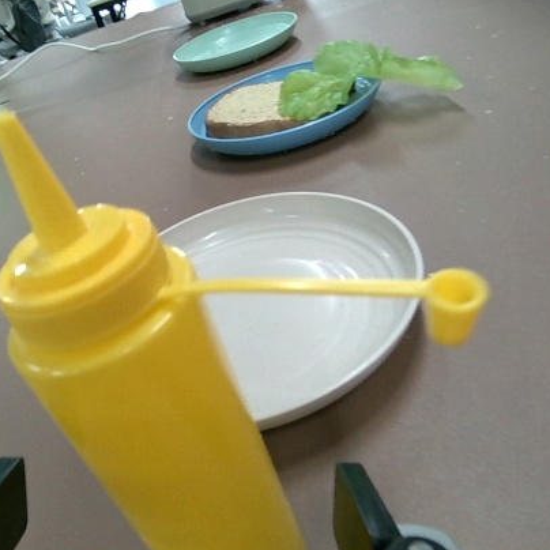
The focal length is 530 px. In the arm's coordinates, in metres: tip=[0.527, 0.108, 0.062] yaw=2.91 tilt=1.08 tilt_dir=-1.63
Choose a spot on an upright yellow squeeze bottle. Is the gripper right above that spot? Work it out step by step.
Upright yellow squeeze bottle: at (149, 402)
Where the gripper would land: (185, 472)
Gap right in the image: about 0.012 m (measured parallel to the ground, though from here the point appears left of the landing spot)
Gap up in the image: about -0.022 m (measured parallel to the ground, though from here the point appears above the landing spot)
Image right, in the arm's axes = (cos(yaw), sin(yaw)) = (cos(2.91), sin(2.91)) = (-0.973, 0.230)
Image up, in the arm's axes = (-sin(yaw), cos(yaw)) = (-0.230, -0.973)
Move = gap right * image right + gap up * image up = 0.012 * (-0.973, 0.230) + (-0.022) * (-0.230, -0.973) = (-0.007, 0.024) m
Target = tip + move = (0.527, 0.108) + (-0.007, 0.024) = (0.520, 0.132) m
Distance to move = sqrt((-0.007)^2 + 0.024^2) = 0.025 m
Lined up (within 0.02 m)? 0.025 >= 0.02, so no
